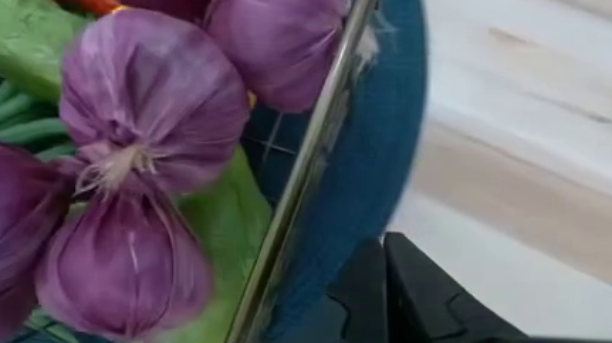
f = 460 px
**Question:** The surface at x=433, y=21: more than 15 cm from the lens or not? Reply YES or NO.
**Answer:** YES

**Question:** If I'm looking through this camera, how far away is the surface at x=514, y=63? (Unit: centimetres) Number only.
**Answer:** 22.0

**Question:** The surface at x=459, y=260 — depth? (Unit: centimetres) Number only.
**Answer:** 21.5

